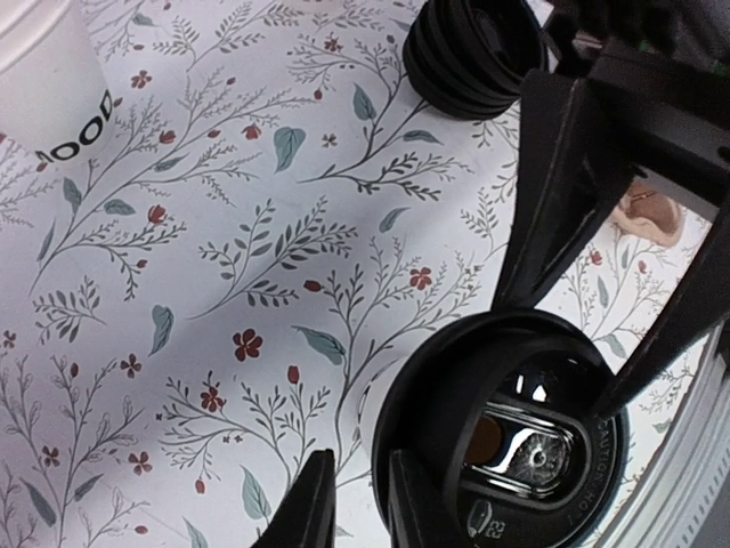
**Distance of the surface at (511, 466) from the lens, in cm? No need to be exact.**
The estimated depth of the surface at (511, 466) from the camera is 9 centimetres.

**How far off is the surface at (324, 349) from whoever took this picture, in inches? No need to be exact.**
The range from the camera to the surface at (324, 349) is 8 inches.

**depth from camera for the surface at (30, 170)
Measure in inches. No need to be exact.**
Relative to the camera, the surface at (30, 170) sits at a depth of 8 inches.

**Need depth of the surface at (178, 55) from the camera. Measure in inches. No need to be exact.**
The distance between the lens and the surface at (178, 55) is 9 inches.

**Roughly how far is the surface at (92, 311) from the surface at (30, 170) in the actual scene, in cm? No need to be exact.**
The Euclidean distance from the surface at (92, 311) to the surface at (30, 170) measures 12 centimetres.

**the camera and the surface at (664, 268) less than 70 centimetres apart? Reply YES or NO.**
YES

